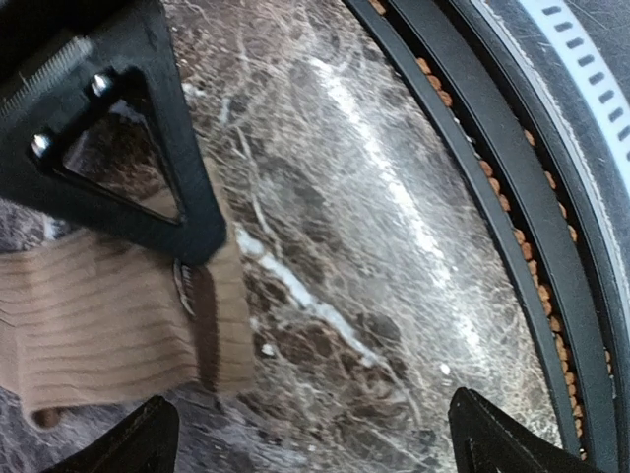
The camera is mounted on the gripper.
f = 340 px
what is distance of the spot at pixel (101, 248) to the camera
11.7 cm
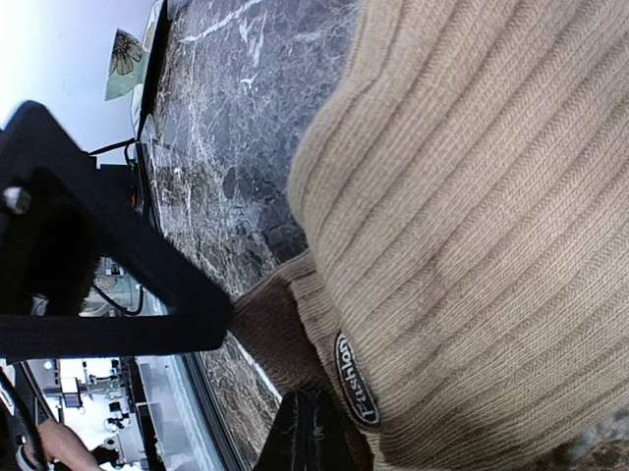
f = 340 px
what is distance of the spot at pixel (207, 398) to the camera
21.3 cm
